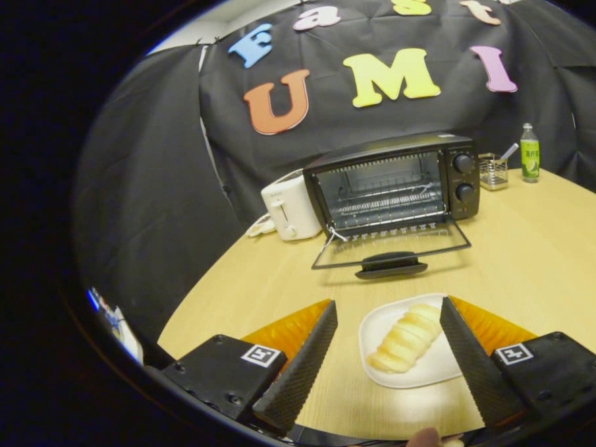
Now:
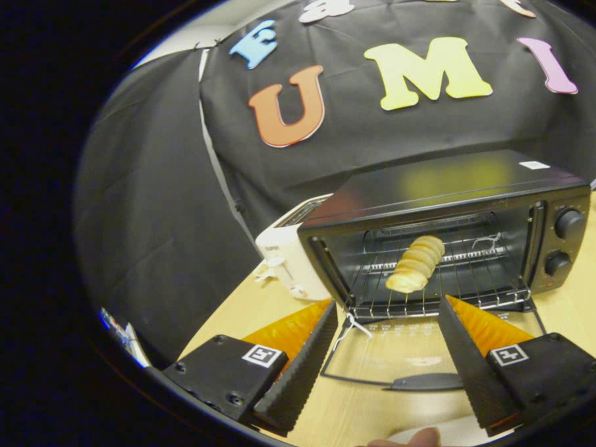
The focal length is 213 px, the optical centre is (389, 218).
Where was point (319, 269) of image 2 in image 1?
[313, 200]
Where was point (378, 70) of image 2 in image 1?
[353, 75]
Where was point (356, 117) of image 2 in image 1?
[333, 112]
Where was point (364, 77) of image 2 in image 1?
[341, 80]
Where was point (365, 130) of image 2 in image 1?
[338, 122]
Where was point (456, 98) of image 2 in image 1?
[411, 98]
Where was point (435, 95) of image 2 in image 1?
[395, 96]
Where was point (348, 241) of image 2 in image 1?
[330, 187]
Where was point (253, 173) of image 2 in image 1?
[244, 156]
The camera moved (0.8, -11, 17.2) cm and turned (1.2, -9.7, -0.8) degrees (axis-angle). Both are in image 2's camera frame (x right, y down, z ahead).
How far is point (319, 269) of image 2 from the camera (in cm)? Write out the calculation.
Same point in image 1: (313, 200)
Lens distortion: too large to triangulate
Depth by eye ~ 24.2 cm
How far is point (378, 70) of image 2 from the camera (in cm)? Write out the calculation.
Same point in image 1: (353, 75)
Lens distortion: too large to triangulate
Depth by eye ~ 48.8 cm
